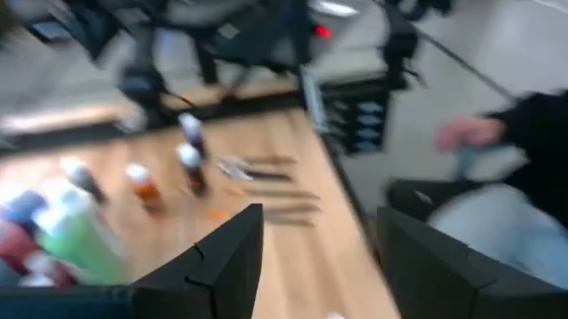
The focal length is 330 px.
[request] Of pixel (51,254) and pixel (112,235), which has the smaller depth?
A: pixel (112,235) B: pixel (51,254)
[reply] B
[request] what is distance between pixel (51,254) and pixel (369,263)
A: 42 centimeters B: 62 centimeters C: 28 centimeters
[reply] A
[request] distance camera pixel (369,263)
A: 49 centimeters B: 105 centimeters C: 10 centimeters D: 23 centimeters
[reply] A
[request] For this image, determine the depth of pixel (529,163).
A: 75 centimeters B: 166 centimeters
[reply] A
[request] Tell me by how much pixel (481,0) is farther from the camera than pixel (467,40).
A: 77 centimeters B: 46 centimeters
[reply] A
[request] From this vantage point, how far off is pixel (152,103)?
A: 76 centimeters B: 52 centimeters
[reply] A
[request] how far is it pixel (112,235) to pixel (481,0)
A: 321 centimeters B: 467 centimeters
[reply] B
